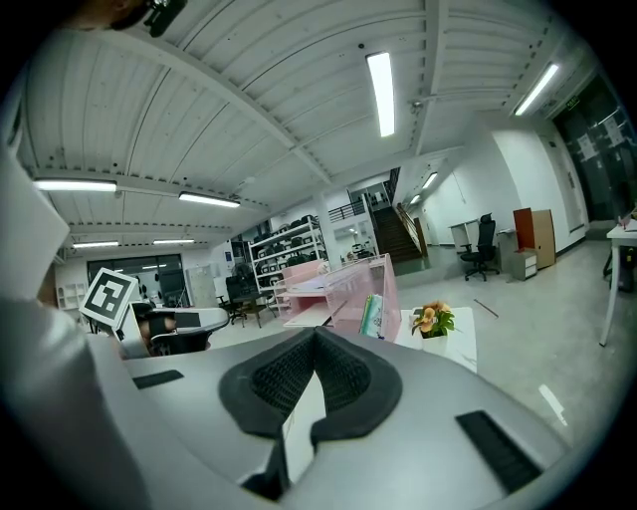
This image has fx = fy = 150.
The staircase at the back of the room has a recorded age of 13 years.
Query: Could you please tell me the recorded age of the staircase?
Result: 13 years
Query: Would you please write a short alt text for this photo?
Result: A wide-angle view from a gripper with black fingertips in a bright, spacious indoor room with a ribbed white ceiling.
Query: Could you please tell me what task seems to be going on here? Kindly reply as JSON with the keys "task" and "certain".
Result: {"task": "moving a gripper near a white table with a pink rack on it, in a large workshop or office", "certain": false}
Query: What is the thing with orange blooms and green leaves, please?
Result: A potted flower plant
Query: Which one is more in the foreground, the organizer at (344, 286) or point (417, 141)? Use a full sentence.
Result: Of the organizer at (344, 286) and point (417, 141), the camera is closer to the organizer at (344, 286).
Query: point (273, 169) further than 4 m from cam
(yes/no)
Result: no
